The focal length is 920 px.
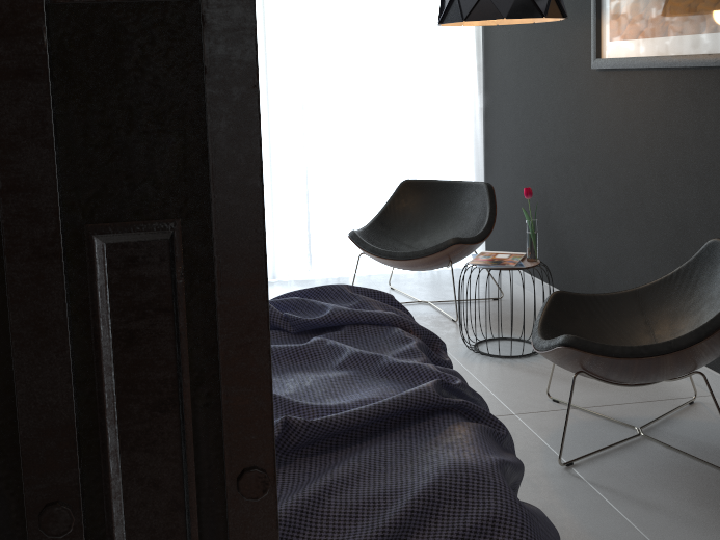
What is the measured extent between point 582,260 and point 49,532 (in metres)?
4.61

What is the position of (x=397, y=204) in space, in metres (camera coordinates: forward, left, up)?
(5.68, -0.23, 0.41)

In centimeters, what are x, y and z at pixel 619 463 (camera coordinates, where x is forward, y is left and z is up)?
(328, -89, -66)

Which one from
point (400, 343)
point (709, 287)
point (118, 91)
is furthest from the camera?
point (709, 287)

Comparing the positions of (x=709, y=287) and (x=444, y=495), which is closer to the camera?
(x=444, y=495)

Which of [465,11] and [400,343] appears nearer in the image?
[400,343]

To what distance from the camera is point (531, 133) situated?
5.48 metres

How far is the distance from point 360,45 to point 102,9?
18.4 feet

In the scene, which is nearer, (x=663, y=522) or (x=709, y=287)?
(x=663, y=522)

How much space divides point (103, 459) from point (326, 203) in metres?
5.52

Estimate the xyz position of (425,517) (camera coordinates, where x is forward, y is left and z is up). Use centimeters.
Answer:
(195, -13, -51)

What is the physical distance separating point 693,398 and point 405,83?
299 centimetres

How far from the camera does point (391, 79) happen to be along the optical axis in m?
6.03

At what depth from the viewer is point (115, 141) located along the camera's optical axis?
0.57m

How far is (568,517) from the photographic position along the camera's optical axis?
291 centimetres

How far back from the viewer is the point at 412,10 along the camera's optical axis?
5981 mm

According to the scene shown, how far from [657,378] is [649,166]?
4.44 feet

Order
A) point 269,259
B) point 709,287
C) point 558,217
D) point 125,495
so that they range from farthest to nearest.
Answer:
point 269,259 → point 558,217 → point 709,287 → point 125,495

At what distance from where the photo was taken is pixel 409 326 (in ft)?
9.40

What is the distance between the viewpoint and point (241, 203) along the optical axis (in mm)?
590

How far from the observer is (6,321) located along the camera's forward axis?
55 centimetres

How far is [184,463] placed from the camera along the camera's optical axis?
0.62 metres

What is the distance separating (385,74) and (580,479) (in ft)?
11.5
